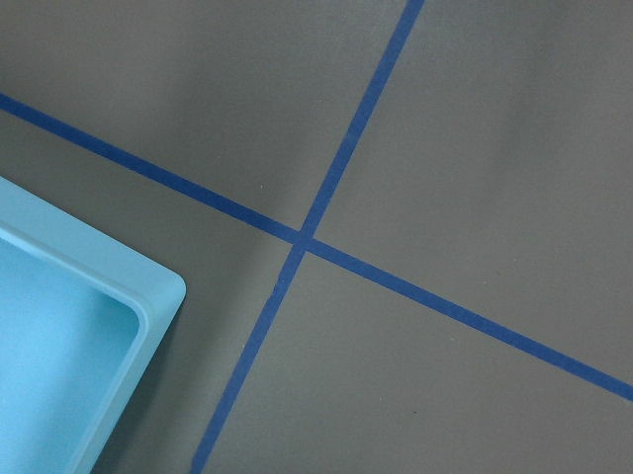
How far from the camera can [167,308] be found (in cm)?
26.9

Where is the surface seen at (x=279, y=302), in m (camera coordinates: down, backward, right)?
(0.048, -0.327, -0.027)

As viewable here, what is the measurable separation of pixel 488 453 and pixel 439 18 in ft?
1.027

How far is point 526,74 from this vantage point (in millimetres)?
316

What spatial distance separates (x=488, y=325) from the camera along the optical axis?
32.7 cm

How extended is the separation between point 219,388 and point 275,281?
0.088 metres

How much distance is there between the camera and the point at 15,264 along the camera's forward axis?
32.3 cm

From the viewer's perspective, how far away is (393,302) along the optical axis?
326 millimetres

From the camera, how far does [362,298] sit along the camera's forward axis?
1.071 feet

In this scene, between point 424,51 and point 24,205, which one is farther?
point 424,51

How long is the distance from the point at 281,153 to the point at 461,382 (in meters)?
0.209

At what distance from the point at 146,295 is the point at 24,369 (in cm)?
16.2

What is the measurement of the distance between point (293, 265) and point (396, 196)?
8.8 centimetres

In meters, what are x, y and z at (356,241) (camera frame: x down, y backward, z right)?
(0.004, -0.324, 0.028)

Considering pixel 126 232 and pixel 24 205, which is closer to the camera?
pixel 24 205

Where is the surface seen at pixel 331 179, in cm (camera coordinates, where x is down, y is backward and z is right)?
(-4.0, -32.2, 1.1)

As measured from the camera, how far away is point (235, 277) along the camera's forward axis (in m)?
0.326

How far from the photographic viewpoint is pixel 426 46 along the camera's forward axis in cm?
31.5

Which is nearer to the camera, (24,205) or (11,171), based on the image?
(24,205)

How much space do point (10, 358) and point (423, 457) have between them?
1.010ft

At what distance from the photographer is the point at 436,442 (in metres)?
0.332
